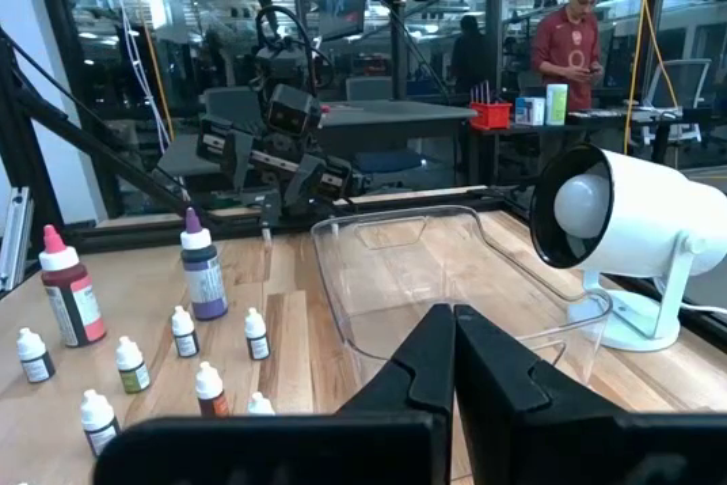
<question>Starting your eye at the small bottle at column 37, row 366 in the image and moving it to the white-capped bottle at column 182, row 321, does your gaze move left or right? Return JSON.</question>
<answer>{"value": "right"}</answer>
<question>If this photo were mirrored by mistake, on which side of the white-capped bottle at column 182, row 321 would the small bottle at column 37, row 366 appear, right or left? Return JSON.</question>
<answer>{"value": "right"}</answer>
